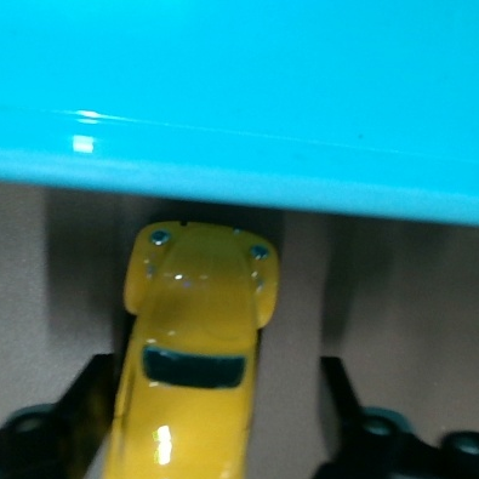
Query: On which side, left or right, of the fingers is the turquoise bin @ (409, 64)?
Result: Right, that's it.
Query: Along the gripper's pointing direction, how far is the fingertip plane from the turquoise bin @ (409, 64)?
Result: Approx. 0.007 meters.
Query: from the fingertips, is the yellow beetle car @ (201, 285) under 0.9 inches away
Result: No
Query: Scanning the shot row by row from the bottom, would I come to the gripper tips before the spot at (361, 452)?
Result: No.
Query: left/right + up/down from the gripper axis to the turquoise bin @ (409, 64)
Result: Go 0.065 meters to the right and 0.107 meters up.
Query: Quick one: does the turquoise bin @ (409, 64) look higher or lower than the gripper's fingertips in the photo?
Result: The turquoise bin @ (409, 64) is higher in the photo.
